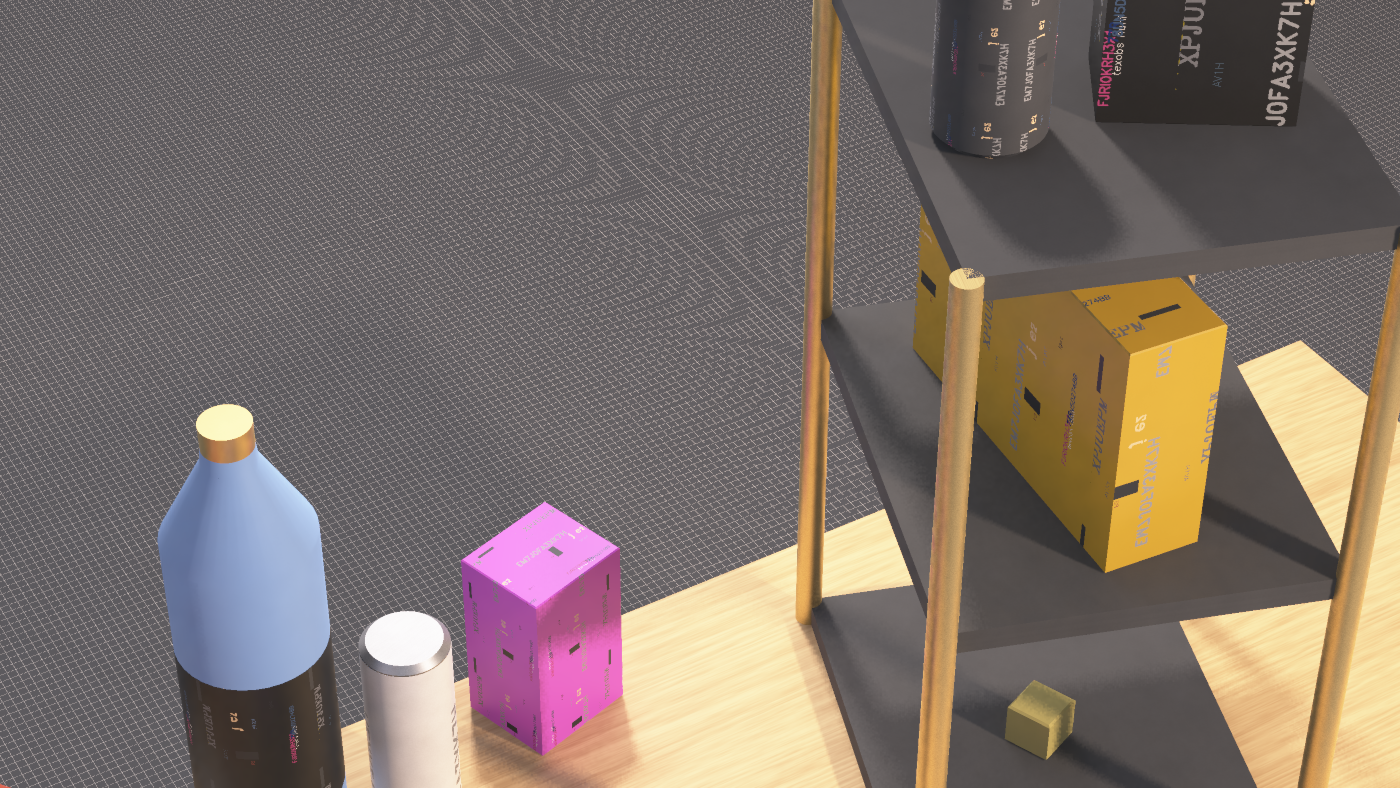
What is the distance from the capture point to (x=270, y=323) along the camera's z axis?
11.860 ft

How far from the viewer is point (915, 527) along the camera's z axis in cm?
164.6

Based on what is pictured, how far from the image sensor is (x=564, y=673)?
183.1 cm

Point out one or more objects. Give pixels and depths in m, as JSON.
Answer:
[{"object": "cube", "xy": [1040, 719], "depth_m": 1.817}, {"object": "box", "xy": [543, 627], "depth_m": 1.790}]

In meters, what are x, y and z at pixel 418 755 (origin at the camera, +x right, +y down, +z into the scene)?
(-0.163, 0.210, 1.765)

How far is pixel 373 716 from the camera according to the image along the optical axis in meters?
1.756

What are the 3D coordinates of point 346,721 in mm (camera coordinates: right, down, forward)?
(-361, 334, 3106)

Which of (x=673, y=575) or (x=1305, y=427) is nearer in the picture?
(x=1305, y=427)

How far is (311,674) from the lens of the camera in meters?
1.697

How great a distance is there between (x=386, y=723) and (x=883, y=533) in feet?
1.345

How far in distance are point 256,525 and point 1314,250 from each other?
57.4 centimetres

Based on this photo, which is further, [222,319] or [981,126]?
[222,319]

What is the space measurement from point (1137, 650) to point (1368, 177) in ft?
1.607

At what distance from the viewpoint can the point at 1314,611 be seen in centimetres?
195.4

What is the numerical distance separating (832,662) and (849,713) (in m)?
0.045

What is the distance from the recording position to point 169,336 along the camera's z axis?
141.56 inches

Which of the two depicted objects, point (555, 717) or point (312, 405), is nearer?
point (555, 717)

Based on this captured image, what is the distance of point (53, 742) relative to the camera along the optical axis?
308.2cm
